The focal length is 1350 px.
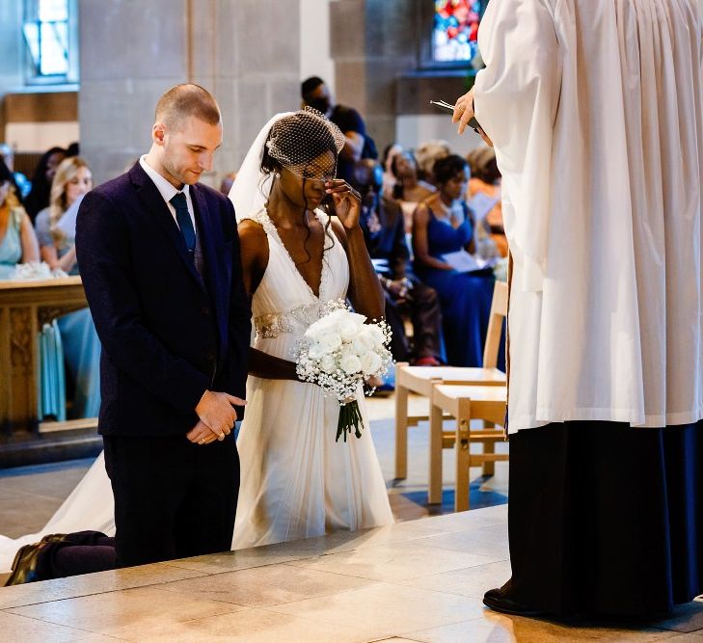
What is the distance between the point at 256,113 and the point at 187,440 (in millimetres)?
5971

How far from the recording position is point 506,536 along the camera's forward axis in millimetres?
4574

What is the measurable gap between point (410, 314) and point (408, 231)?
3120 millimetres

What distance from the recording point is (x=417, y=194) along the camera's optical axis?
41.9ft

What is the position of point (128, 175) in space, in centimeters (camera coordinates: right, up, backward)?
(-70, 46, -425)

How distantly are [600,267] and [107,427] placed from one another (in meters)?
1.60

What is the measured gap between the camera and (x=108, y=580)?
3.96m

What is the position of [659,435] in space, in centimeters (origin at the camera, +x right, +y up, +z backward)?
(81, -30, -354)

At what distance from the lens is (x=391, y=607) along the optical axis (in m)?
3.69

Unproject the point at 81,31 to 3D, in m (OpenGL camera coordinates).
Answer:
(-1.96, 2.10, -9.80)

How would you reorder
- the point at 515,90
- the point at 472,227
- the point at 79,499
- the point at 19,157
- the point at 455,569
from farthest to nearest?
1. the point at 19,157
2. the point at 472,227
3. the point at 79,499
4. the point at 455,569
5. the point at 515,90

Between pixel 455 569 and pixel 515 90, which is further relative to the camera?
pixel 455 569

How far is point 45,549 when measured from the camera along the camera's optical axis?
4848 mm

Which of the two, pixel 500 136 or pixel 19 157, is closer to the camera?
pixel 500 136

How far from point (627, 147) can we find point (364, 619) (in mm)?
1415

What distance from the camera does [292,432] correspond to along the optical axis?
471 centimetres

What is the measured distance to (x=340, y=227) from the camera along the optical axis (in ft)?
16.3

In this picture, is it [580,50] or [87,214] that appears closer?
[580,50]

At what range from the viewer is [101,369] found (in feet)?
14.0

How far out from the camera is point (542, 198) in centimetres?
349

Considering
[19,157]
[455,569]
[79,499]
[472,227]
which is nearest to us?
[455,569]

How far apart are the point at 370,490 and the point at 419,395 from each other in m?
5.28

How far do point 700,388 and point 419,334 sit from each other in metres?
6.86
